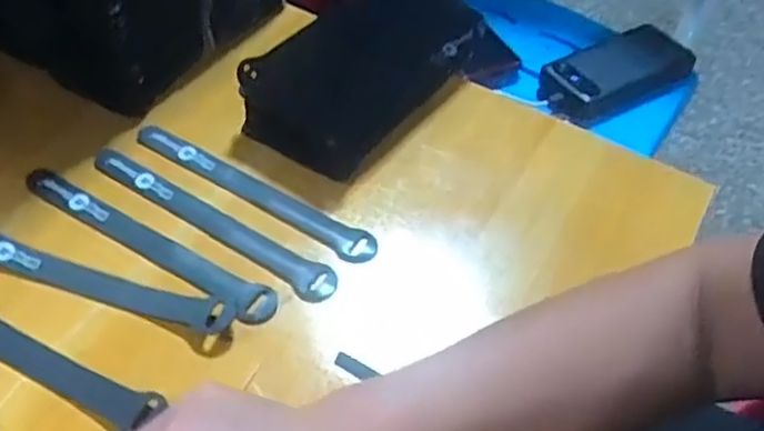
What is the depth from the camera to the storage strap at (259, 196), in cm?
50.9
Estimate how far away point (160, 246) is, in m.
0.467
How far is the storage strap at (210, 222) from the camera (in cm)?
48.8
